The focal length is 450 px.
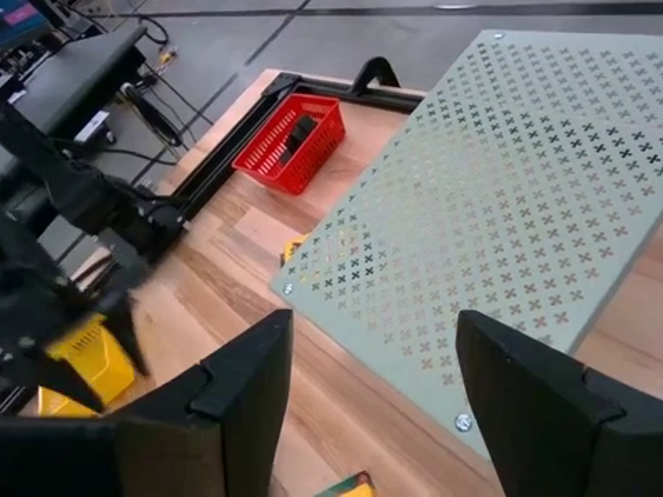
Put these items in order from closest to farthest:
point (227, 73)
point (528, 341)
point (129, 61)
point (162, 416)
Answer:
point (162, 416) < point (528, 341) < point (129, 61) < point (227, 73)

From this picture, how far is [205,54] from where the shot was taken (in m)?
3.783

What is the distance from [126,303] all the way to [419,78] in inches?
80.98

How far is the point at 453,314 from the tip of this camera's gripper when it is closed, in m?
0.184

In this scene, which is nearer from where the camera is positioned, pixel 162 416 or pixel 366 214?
pixel 162 416

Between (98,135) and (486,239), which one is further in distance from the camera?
(98,135)

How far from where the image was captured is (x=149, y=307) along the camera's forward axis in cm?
66.9

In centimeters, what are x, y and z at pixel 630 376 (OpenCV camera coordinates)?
(22.5, 9.6, 33.4)

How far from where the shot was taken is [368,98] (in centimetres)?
67.9

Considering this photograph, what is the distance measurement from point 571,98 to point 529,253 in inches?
5.36

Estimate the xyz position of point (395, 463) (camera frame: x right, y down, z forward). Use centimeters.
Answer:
(5.5, 18.3, 37.9)

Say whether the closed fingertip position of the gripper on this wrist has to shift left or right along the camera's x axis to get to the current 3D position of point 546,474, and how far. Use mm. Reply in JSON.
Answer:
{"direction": "right", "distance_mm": 23}

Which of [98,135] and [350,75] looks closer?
[350,75]

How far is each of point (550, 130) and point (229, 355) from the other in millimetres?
319

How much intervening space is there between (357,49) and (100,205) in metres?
2.326

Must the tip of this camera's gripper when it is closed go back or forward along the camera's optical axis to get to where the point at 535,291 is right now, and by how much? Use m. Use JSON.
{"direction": "forward", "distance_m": 0.154}

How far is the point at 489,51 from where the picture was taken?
0.404 metres

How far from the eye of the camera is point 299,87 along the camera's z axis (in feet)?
2.584

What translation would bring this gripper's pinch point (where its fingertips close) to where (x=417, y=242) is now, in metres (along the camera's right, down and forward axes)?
(0.051, -0.024, 0.216)

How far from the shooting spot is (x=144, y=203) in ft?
2.402

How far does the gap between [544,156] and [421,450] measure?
9.97 inches

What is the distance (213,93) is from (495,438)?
3.491 metres

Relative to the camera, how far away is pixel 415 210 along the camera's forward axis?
13.53 inches

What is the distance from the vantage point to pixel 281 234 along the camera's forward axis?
0.618 m

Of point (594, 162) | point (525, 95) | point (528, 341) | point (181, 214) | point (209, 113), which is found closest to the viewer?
point (528, 341)

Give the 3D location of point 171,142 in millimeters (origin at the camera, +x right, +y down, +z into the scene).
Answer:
(-605, -401, 1707)

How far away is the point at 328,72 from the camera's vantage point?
2636 millimetres
